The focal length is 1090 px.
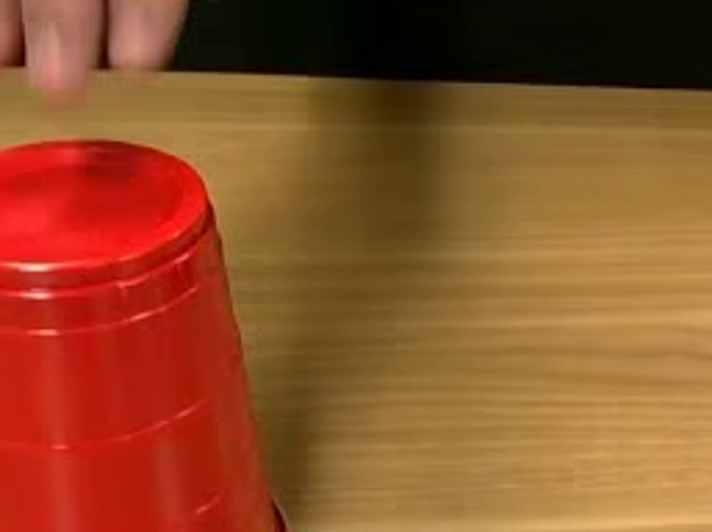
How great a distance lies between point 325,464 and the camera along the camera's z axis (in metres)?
0.340

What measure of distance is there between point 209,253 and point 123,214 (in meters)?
0.021

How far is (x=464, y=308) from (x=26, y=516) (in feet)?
0.675

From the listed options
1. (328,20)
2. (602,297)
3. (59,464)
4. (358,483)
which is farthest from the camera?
(328,20)

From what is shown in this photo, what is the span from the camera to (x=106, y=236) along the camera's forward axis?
241mm

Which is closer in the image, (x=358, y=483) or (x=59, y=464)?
(x=59, y=464)

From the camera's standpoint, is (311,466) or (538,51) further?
(538,51)

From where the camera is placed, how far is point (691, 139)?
0.560 meters

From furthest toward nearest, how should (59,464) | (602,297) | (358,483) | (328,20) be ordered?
(328,20)
(602,297)
(358,483)
(59,464)

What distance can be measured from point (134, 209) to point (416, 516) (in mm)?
129

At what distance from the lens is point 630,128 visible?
567 millimetres

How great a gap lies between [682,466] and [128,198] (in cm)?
19.5

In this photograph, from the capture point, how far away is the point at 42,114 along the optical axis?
0.552 m

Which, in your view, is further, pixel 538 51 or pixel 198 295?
pixel 538 51

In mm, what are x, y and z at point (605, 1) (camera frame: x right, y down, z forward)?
(151, -161, 643)

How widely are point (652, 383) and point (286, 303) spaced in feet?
0.455

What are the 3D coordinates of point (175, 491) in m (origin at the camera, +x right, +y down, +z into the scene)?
(-0.041, 0.052, 0.257)

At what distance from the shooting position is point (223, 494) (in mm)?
268

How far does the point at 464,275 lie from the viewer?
436 millimetres

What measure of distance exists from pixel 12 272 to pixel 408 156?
0.318m

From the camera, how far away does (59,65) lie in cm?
23.3

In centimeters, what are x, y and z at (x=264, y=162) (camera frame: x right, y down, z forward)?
(-4.1, -4.9, 51.7)

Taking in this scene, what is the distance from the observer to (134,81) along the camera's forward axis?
0.592m
